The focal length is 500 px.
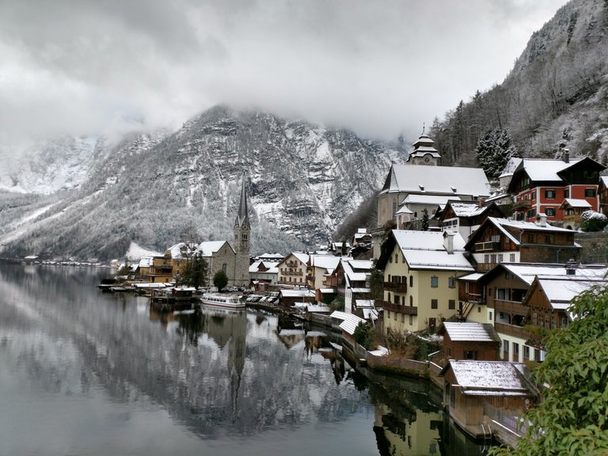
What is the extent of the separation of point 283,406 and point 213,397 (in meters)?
4.61

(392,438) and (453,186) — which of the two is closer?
(392,438)

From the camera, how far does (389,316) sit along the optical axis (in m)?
43.7

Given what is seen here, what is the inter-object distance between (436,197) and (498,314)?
43812 millimetres

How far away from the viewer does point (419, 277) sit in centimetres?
3853

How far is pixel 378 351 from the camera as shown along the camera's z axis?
38.8 metres

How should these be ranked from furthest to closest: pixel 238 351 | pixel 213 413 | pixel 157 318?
pixel 157 318
pixel 238 351
pixel 213 413

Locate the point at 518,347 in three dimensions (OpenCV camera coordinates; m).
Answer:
(12.21, 6.77, 28.33)

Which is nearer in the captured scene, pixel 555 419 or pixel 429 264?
pixel 555 419

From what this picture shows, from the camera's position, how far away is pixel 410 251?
132 feet

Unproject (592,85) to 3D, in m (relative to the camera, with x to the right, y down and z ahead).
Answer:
(44.11, -21.72, 76.25)

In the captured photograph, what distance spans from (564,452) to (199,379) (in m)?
32.2

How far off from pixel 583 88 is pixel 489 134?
15.7 meters

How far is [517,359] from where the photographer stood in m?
28.3

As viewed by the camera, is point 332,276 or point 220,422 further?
point 332,276

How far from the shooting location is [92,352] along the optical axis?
43812mm

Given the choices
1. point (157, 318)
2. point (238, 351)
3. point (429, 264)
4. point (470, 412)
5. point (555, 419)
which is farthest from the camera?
point (157, 318)

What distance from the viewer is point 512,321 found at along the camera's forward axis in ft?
98.9

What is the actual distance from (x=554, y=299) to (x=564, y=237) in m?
12.8

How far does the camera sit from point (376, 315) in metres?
50.5

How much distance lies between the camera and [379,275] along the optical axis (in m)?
53.8

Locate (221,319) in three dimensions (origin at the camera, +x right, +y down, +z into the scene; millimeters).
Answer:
(-11517, 12729, 69438)

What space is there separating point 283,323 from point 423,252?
3141cm
